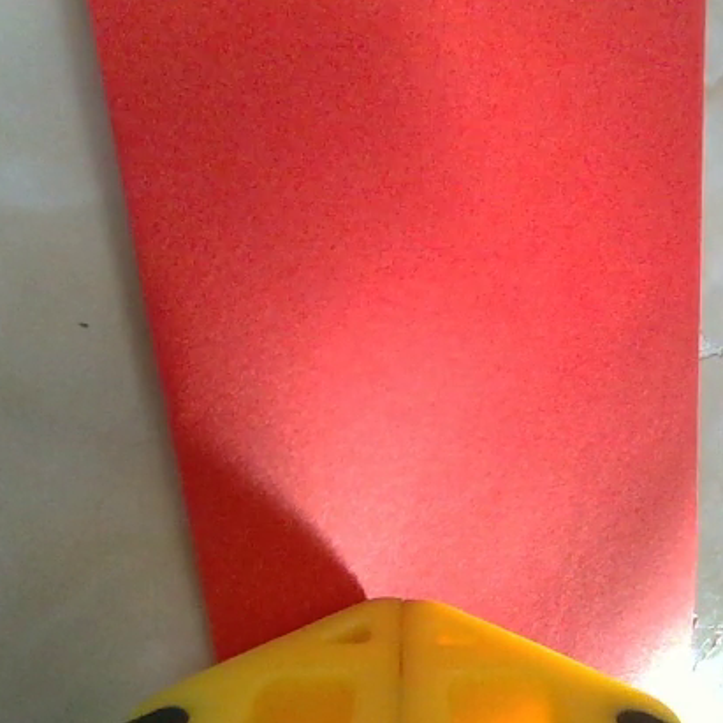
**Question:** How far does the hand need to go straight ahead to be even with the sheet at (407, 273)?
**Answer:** About 1.4 cm

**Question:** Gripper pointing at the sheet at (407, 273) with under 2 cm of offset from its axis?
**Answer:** No

